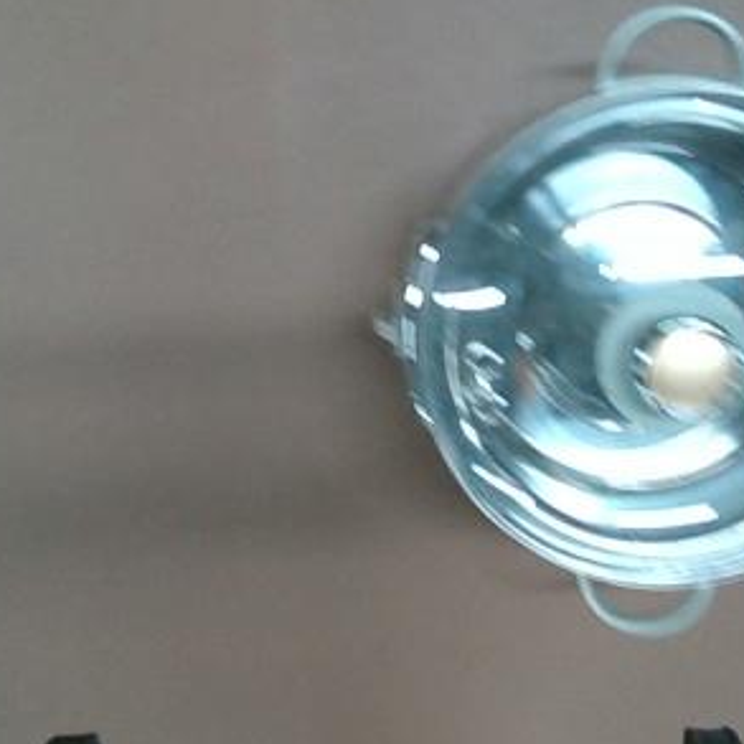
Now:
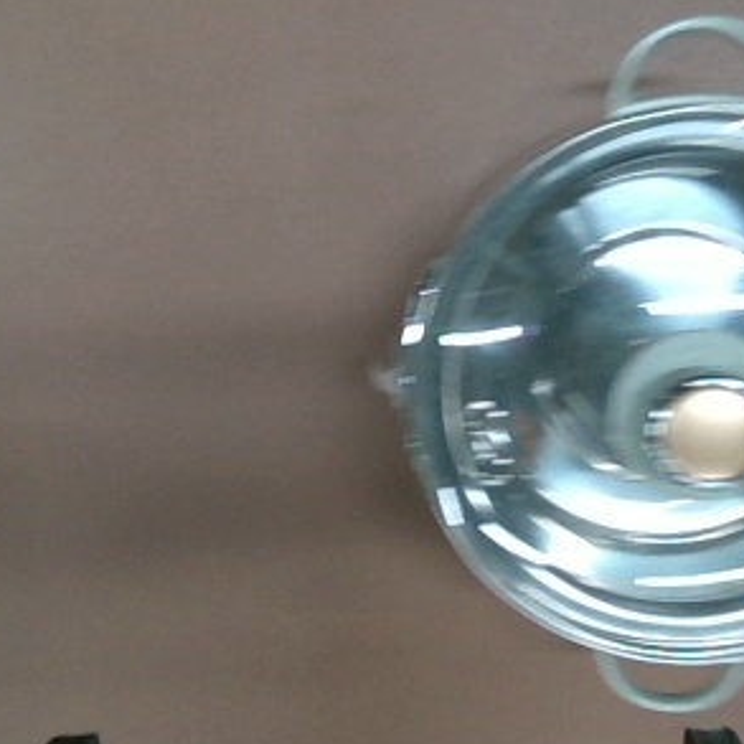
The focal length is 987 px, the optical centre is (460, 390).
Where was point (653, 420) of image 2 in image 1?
[637, 357]
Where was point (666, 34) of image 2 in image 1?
[644, 20]
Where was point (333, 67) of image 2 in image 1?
[335, 44]
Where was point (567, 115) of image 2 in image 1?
[551, 95]
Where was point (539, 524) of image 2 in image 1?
[526, 469]
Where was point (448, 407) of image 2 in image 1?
[448, 349]
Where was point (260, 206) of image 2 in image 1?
[263, 173]
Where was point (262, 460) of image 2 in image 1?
[261, 412]
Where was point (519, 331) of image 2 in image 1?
[507, 289]
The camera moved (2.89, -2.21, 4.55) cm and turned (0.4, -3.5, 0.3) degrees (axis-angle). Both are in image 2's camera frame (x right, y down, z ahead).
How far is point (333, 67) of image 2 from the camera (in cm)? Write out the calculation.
In image 1: (335, 44)
Lens distortion: small
Without the rotation = (335, 44) rotated by (-0.4, 3.5, -0.3) degrees = (394, 54)
Disparity in x = 394 - 333 = 61 px
Pixels from centre = 394 - 460 = -66 px
Depth = (focal length · move right - pixels from centre · move ahead) / disparity = (987 · 2.89 - (-66) · 4.55) / 61 = (2852.43 - (-300.3)) / 61 = 3152.73 / 61 = 51.7 cm
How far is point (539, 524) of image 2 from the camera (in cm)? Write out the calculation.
In image 1: (526, 469)
Lens distortion: small
Without the rotation = (526, 469) rotated by (-0.4, 3.5, -0.3) degrees = (587, 476)
Disparity in x = 587 - 539 = 48 px
Pixels from centre = 587 - 460 = 127 px
Depth = (focal length · move right - pixels from centre · move ahead) / disparity = (987 · 2.89 - 127 · 4.55) / 48 = (2852.43 - 577.85) / 48 = 2274.58 / 48 = 47.4 cm
